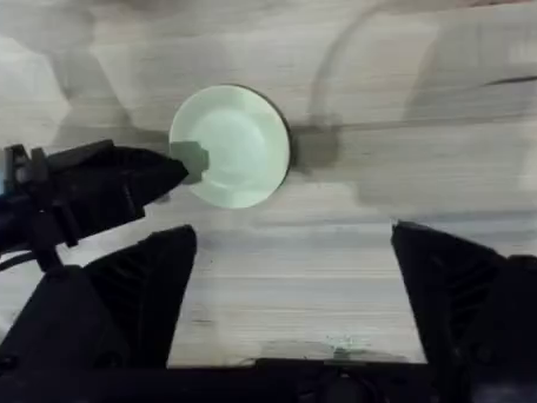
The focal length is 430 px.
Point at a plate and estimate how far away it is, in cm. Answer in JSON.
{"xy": [230, 133], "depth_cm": 39.5}
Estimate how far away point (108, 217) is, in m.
0.32
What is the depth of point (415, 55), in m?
0.35
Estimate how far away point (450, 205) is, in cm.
38.7
